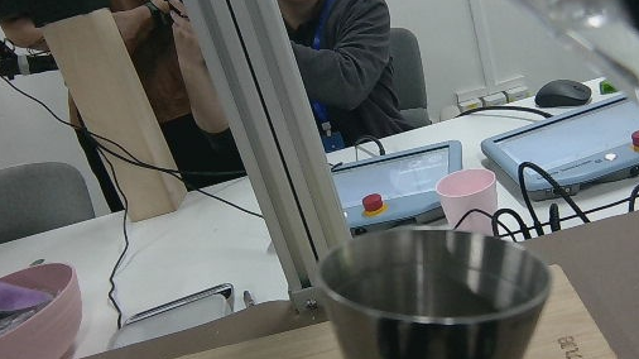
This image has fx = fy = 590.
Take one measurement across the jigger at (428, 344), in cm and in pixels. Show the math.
Real span ≈ 3.3 cm
Opposite edges: (339, 344), (528, 344)
Span in the image = 528 − 339 = 189 px
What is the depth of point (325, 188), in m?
0.48
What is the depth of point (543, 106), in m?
1.13
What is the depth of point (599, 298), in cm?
43.8
